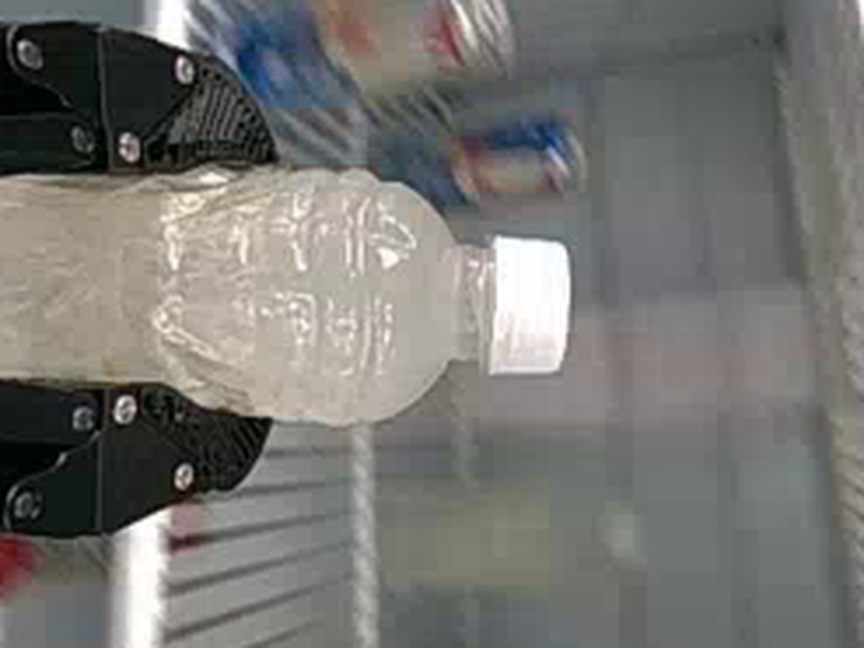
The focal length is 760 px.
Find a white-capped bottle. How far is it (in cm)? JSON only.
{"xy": [278, 288], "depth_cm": 14.7}
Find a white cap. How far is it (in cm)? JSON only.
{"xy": [529, 309], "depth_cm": 16.5}
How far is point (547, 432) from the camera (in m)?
0.596
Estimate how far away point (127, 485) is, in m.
0.134
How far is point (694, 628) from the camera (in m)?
0.543
